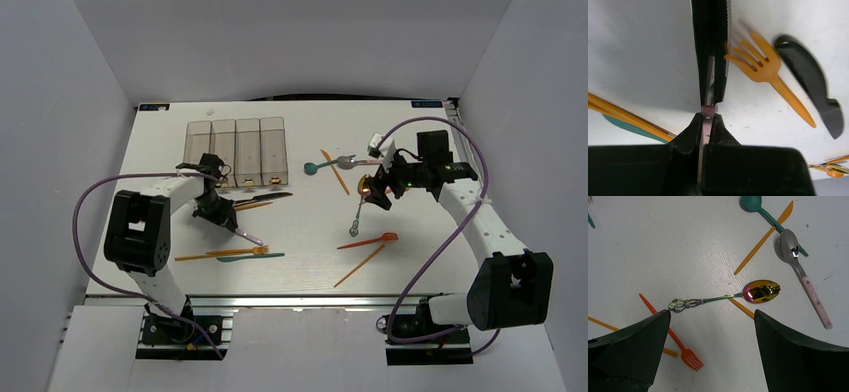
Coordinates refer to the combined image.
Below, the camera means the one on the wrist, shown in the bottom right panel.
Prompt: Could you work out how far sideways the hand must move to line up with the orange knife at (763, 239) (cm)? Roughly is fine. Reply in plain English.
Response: With respect to the gripper tips, the lateral displacement of the orange knife at (763, 239) is 9 centimetres right.

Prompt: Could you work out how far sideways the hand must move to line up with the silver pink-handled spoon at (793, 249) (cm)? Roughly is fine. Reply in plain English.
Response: With respect to the gripper tips, the lateral displacement of the silver pink-handled spoon at (793, 249) is 15 centimetres right.

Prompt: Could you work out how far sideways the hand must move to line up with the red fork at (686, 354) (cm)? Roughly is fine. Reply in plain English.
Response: With respect to the gripper tips, the lateral displacement of the red fork at (686, 354) is 5 centimetres left.

